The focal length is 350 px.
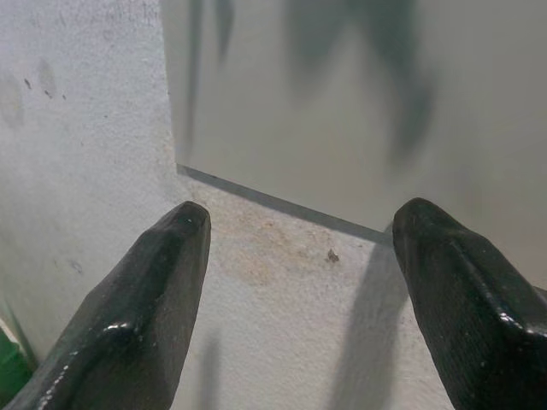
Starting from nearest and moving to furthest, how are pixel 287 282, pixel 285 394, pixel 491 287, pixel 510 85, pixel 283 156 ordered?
pixel 491 287 < pixel 510 85 < pixel 283 156 < pixel 287 282 < pixel 285 394

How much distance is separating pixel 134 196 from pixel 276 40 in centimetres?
14.9

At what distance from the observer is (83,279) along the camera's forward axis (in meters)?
0.358

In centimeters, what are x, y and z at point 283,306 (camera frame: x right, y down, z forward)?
(0.5, 5.1, 16.7)

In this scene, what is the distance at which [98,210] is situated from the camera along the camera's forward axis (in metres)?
0.270

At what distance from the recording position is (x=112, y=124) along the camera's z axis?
0.688ft

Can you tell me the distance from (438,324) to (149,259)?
0.063 metres

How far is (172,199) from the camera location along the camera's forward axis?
196mm

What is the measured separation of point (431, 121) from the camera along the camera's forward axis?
96 mm

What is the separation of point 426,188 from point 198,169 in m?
0.106

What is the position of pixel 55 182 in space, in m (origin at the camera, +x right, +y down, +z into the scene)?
(-0.199, -0.017, 0.314)

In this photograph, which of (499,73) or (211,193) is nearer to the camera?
(499,73)

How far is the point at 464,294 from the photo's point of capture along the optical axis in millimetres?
66

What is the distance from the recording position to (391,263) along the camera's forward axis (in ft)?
0.399

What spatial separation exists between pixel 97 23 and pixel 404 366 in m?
0.220

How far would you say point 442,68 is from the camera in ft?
0.296

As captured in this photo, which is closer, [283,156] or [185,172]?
[283,156]

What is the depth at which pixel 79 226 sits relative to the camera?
31.3 centimetres

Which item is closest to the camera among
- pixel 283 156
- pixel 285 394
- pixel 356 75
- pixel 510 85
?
pixel 510 85

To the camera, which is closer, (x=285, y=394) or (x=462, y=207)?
(x=462, y=207)

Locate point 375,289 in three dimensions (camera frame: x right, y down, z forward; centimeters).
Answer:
(3.8, 3.3, 13.0)

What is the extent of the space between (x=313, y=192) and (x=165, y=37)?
9.6 centimetres

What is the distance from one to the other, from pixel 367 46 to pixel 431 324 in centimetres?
7.7
